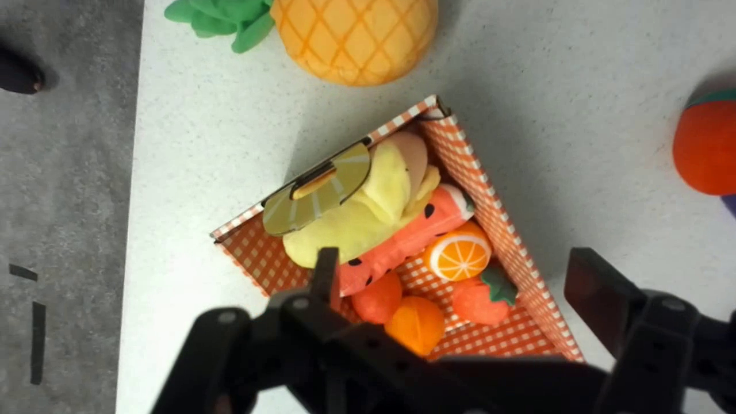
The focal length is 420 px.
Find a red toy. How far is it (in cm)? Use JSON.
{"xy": [710, 150], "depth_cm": 28.5}
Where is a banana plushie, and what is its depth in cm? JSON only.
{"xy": [338, 232], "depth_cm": 28.0}
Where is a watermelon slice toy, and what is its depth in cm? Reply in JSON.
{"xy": [397, 241], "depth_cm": 33.3}
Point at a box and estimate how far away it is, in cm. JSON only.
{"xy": [521, 264], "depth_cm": 29.9}
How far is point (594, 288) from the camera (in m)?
0.139
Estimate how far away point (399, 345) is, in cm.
9.2
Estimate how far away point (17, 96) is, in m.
1.237
